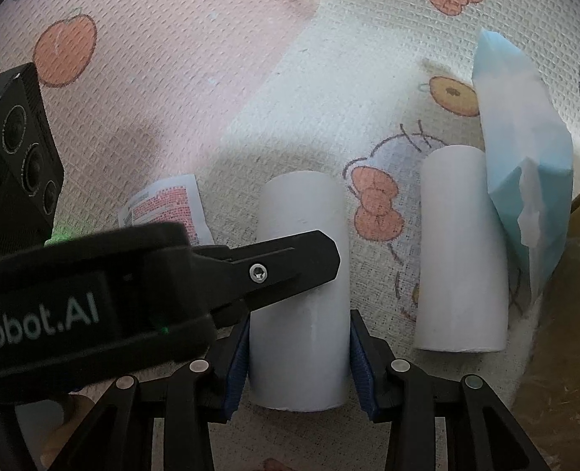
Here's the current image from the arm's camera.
Could you estimate how far the spot at (409,189) is from the camera, in inches?
Answer: 5.4
Depth ordering question: the spot at (270,379) in front of the spot at (171,124) relative to the camera? Reply YES or NO.
Answer: YES
The spot at (327,454) is further than the spot at (223,282) by how much, in inches?
Answer: 1.6
What's the camera depth reading for the spot at (471,306), in inches?
Answer: 3.4
If I'm looking through this camera, how far away is the spot at (291,228), in inches?
Answer: 4.1
